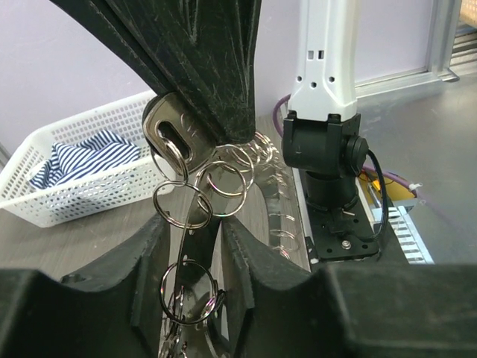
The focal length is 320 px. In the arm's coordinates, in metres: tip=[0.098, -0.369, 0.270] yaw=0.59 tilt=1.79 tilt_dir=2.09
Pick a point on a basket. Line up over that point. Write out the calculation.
Basket: pixel (121, 186)
Going straight down, the gripper lands at: (194, 219)
Error right in the image ≈ -0.193 m
Error up in the image ≈ 0.314 m
Image right, in the arm's axes = (cos(yaw), sin(yaw)) = (cos(0.59), sin(0.59)) = (0.831, 0.556)
Image up, in the arm's axes = (-sin(yaw), cos(yaw)) = (-0.556, 0.831)
Move = error right × image right + error up × image up = -0.193 × (0.831, 0.556) + 0.314 × (-0.556, 0.831) = (-0.335, 0.154) m
Target = tip + move = (0.098, -0.369) + (-0.335, 0.154) = (-0.237, -0.215) m
Distance to move = √((-0.335)² + 0.154²) = 0.369 m
Lined up already (within 0.02 m)? 0.369 ≥ 0.02, so no
